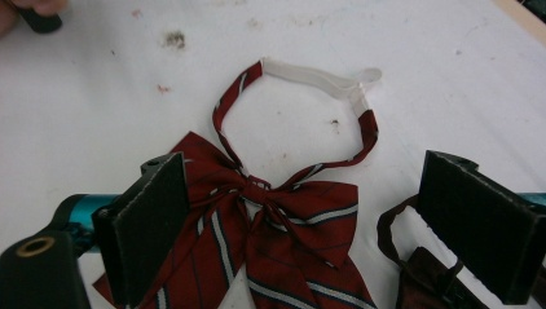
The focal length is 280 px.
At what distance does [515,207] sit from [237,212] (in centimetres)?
13.8

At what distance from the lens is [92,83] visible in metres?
0.22

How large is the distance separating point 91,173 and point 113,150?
20 mm

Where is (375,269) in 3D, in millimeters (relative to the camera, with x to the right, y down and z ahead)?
(62, 70, 170)

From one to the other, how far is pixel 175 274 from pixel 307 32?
0.23 meters

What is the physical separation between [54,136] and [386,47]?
0.28 m

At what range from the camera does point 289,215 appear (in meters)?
0.17

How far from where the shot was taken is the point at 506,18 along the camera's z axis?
0.29 meters

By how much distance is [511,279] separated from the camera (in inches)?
2.54

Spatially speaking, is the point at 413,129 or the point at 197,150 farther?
the point at 413,129

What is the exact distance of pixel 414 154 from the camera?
21.0 cm

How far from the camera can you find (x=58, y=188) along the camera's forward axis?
0.18m

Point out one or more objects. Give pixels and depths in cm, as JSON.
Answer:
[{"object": "knot", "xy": [259, 191], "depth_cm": 17.6}]

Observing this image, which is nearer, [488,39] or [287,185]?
[287,185]

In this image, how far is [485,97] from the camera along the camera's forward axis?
0.24 m

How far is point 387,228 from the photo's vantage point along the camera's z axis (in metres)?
0.18

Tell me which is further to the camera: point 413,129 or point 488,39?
point 488,39

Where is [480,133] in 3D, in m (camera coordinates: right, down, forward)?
(0.166, -0.017, 0.223)
